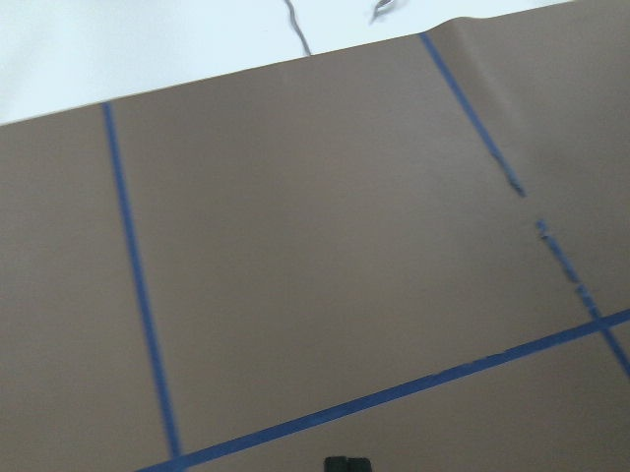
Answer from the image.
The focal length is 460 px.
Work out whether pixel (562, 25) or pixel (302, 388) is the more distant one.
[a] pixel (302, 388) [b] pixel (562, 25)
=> [b]
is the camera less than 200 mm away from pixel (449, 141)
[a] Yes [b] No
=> [b]
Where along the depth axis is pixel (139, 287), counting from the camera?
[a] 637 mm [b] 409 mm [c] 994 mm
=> [b]
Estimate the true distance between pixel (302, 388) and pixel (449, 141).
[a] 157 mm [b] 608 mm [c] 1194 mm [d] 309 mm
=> [d]
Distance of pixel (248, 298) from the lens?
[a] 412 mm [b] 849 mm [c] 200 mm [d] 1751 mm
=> [a]
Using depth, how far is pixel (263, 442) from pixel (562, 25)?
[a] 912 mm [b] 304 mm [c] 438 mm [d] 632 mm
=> [d]
